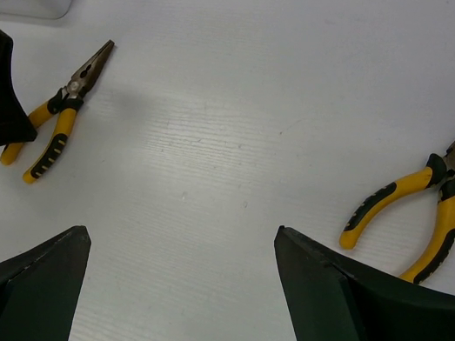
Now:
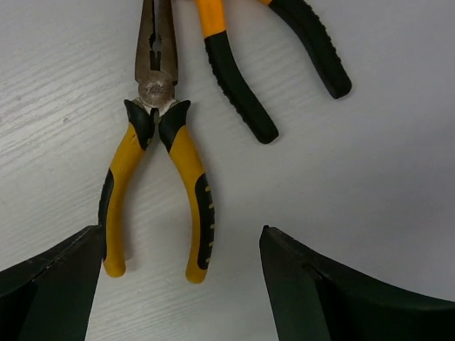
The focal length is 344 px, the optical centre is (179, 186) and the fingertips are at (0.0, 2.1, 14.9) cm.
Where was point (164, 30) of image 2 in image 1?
out of view
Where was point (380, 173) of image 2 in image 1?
out of view
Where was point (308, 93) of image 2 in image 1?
out of view
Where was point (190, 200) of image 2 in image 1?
[437, 237]
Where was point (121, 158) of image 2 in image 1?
[408, 181]
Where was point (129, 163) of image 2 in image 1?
[411, 187]
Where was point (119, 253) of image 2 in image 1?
[359, 234]
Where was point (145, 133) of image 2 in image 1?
[436, 179]
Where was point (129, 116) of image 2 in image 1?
[429, 163]
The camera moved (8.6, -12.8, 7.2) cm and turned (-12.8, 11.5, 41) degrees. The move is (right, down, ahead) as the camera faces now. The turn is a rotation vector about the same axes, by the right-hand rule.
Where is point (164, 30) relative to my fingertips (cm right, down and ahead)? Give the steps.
In image 1: out of view, so can't triangulate
Estimated depth ~ 16.7 cm
Right of the camera = (x - centre x) * depth / focal length = (164 - 179) * 16.7 / 344 = -0.7 cm
Down from the camera = (y - centre y) * depth / focal length = (30 - 186) * 16.7 / 344 = -7.6 cm
Offset = (right, down, depth) - fingertips = (-0.7, -7.6, 16.7) - (0.0, 2.1, 14.9) = (-0.7, -9.7, 1.8) cm
Would closing now pinch that exact spot? no
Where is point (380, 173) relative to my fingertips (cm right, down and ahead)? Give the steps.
In image 1: out of view, so can't triangulate
Estimated depth ~ 17.7 cm
Right of the camera ~ 10.5 cm
Down from the camera ~ -0.7 cm
Offset = (right, down, depth) - fingertips = (10.5, -0.7, 17.7) - (0.0, 2.1, 14.9) = (10.5, -2.8, 2.8) cm
Would closing now pinch that exact spot? no
